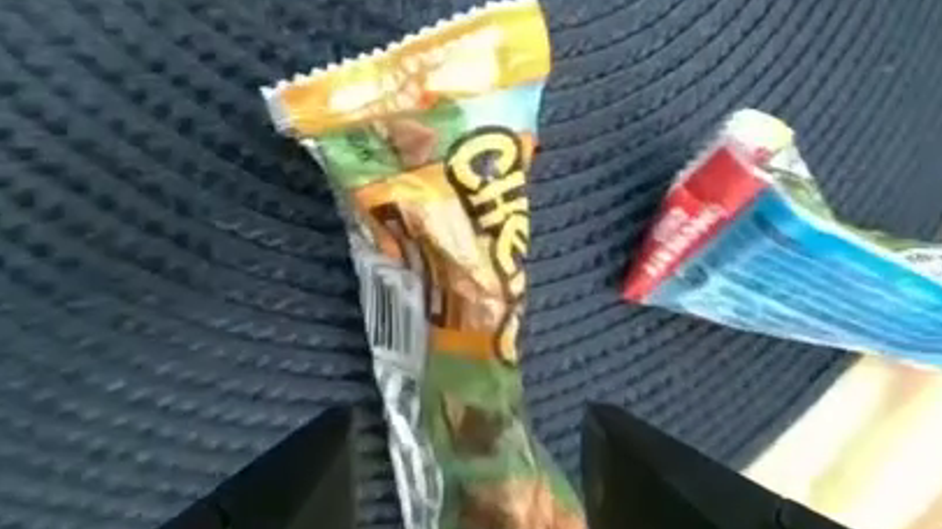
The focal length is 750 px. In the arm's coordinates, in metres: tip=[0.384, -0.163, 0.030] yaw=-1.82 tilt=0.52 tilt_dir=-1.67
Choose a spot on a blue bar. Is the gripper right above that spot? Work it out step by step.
Blue bar: pixel (854, 270)
Going straight down, the gripper lands at: (449, 425)
Offset right in the picture ≈ 0.088 m
Offset up in the picture ≈ 0.016 m
Picture right, in the arm's axes = (cos(yaw), sin(yaw)) = (cos(-1.82), sin(-1.82)) = (-0.247, -0.969)
Picture up, in the arm's axes = (-sin(yaw), cos(yaw)) = (0.969, -0.247)
Move = offset right × picture right + offset up × picture up = 0.088 × (-0.247, -0.969) + 0.016 × (0.969, -0.247) = (-0.006, -0.089) m
New position = tip + move = (0.384, -0.163) + (-0.006, -0.089) = (0.378, -0.252) m
Length of the move = √((-0.006)² + (-0.089)²) = 0.089 m
Lined up (within 0.02 m)? 0.089 ≥ 0.02, so no
